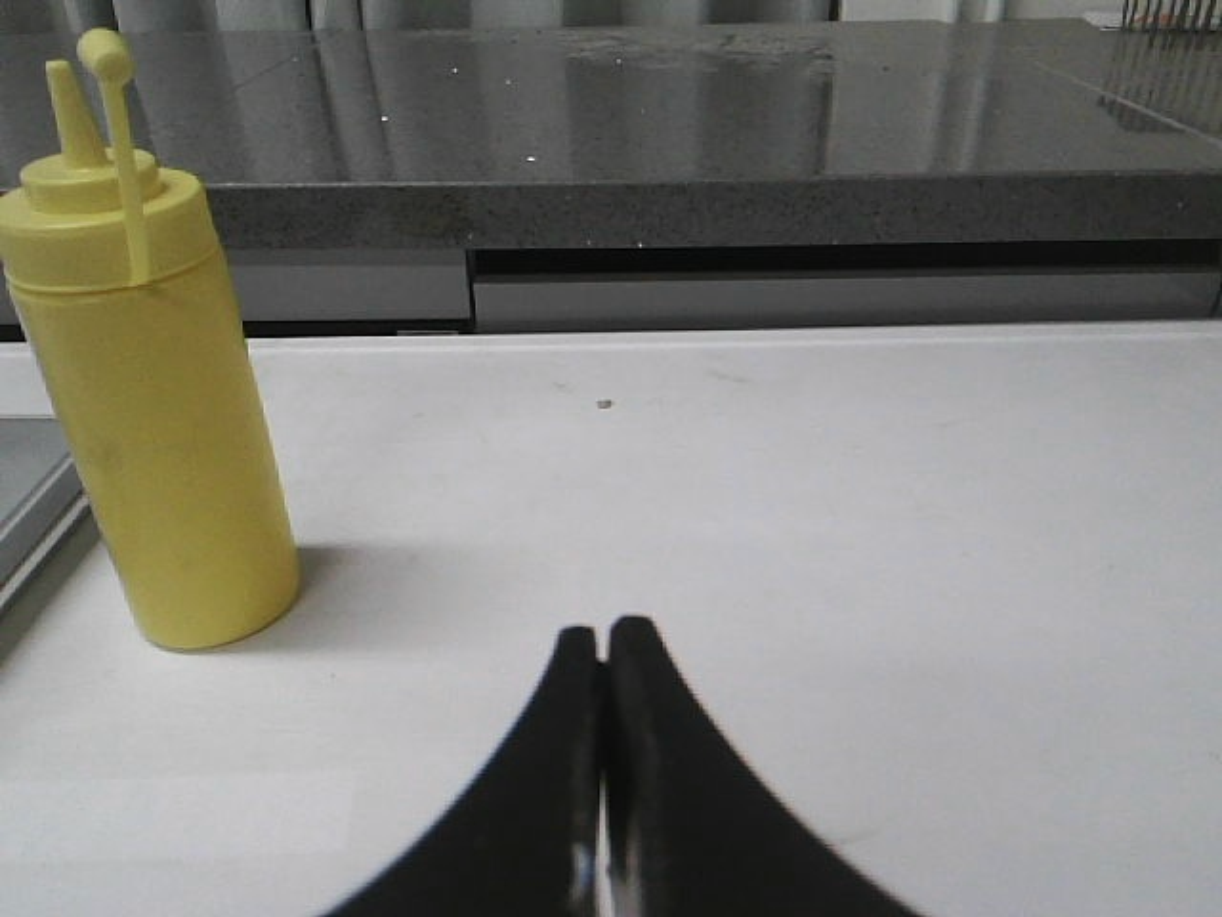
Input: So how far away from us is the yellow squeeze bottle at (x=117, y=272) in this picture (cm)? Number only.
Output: 27.6
